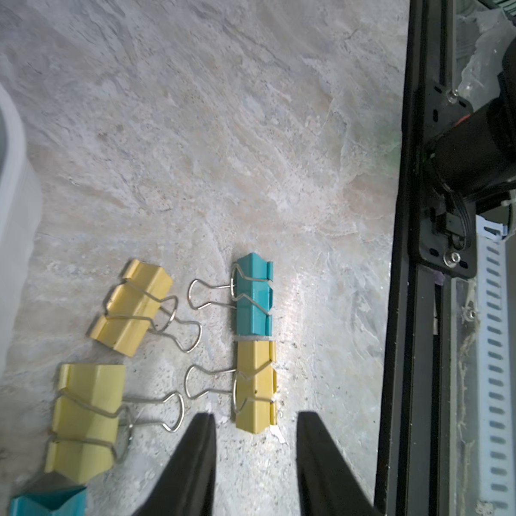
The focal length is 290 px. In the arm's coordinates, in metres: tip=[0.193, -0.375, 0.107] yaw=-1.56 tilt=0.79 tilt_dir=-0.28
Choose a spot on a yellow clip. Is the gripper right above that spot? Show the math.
Yellow clip: at (255, 388)
Spot straight below the gripper: (213, 389)
Offset right in the picture ≈ 0.022 m
Offset up in the picture ≈ 0.002 m
Picture right, in the arm's axes = (cos(yaw), sin(yaw)) = (cos(-1.56), sin(-1.56)) = (0.011, -1.000)
Picture up, in the arm's axes = (-sin(yaw), cos(yaw)) = (1.000, 0.011)
Move = offset right × picture right + offset up × picture up = 0.022 × (0.011, -1.000) + 0.002 × (1.000, 0.011) = (0.002, -0.022) m
New position = tip + move = (0.193, -0.375) + (0.002, -0.022) = (0.195, -0.397) m
Length of the move = √(0.002² + (-0.022)²) = 0.022 m
Lined up (within 0.02 m)? 0.022 ≥ 0.02, so no
